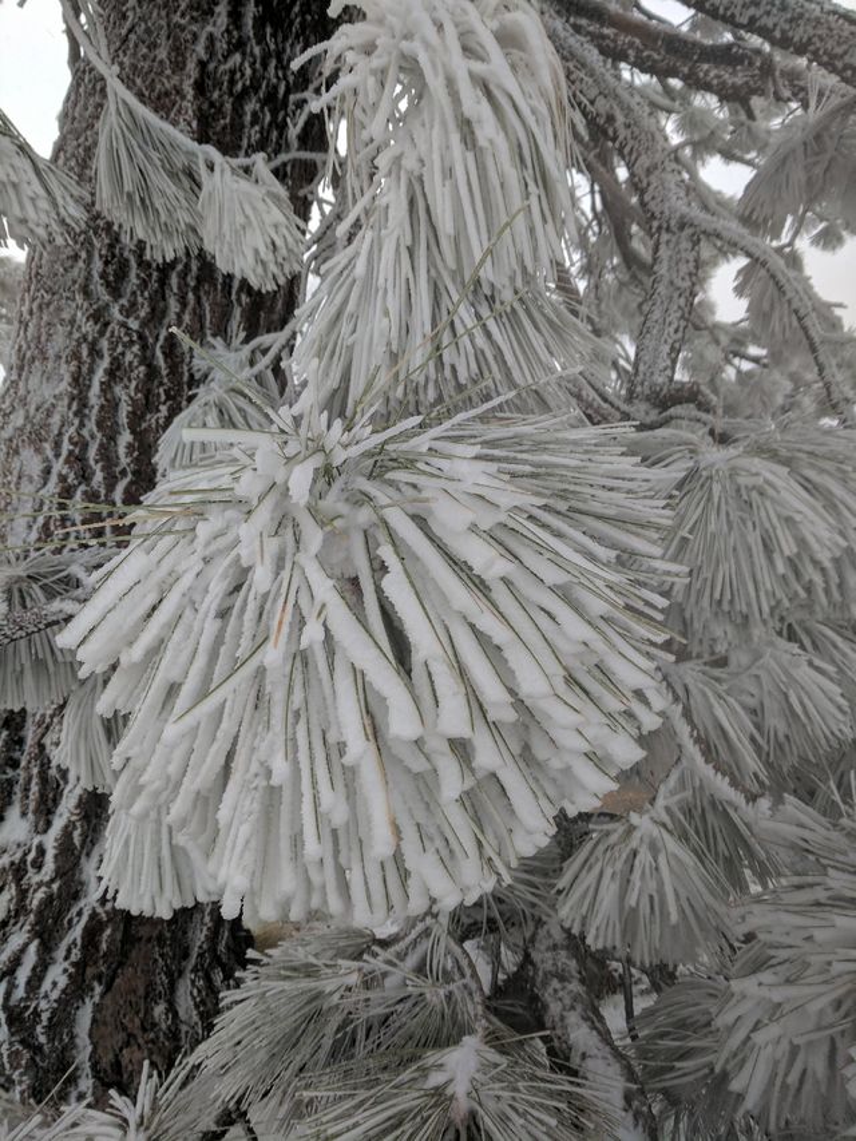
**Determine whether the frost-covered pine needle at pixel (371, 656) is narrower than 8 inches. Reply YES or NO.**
NO.

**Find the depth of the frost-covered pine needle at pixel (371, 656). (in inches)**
14.0

